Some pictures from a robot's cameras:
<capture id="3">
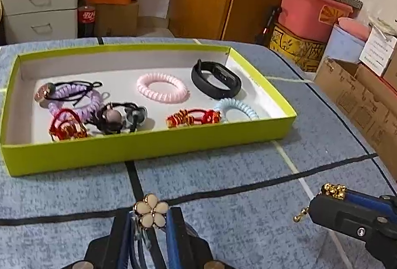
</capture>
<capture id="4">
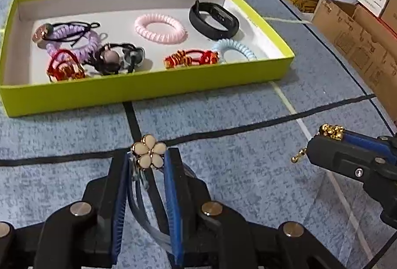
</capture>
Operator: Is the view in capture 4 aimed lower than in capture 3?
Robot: Yes
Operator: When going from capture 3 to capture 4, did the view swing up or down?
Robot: Down
